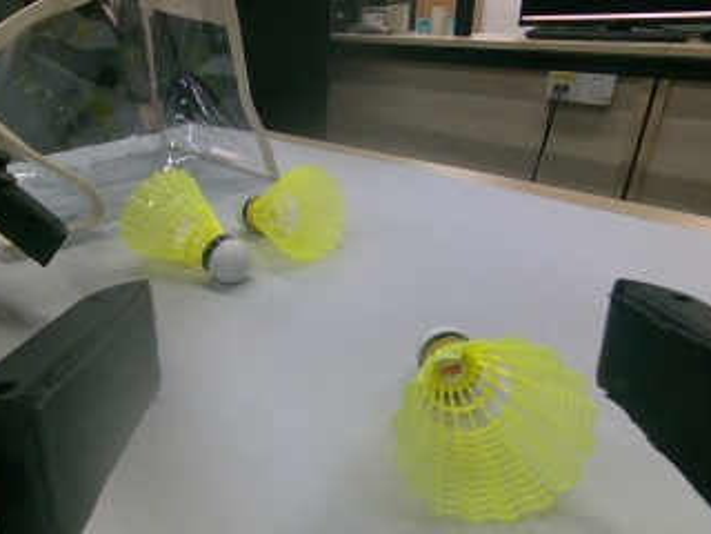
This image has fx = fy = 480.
What's the distance from my viewpoint to the surface at (349, 419) (meters)? 0.200 meters
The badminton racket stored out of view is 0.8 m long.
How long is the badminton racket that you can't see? 0.8 m
Where along the depth axis is the white wall socket at (581, 87), counting from the camera (meters)? 1.345 meters
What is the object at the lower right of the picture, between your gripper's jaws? It is a yellow shuttlecock with a white tip.
In terms of distance from the camera, does the surface at (209, 174) exceed the surface at (212, 259)? Reply YES or NO. YES
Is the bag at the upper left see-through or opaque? See-through
What's the z-distance of the surface at (558, 92) from the camera (meters)? 1.379 meters
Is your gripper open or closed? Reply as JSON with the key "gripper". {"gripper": "open"}
